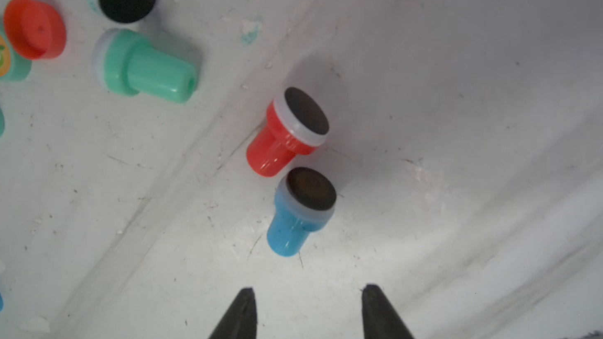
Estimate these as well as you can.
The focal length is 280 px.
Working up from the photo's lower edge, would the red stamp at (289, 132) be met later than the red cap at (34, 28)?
No.
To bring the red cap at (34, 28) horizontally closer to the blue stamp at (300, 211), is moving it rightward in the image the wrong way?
No.
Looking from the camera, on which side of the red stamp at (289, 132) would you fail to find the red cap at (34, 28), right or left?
Right.
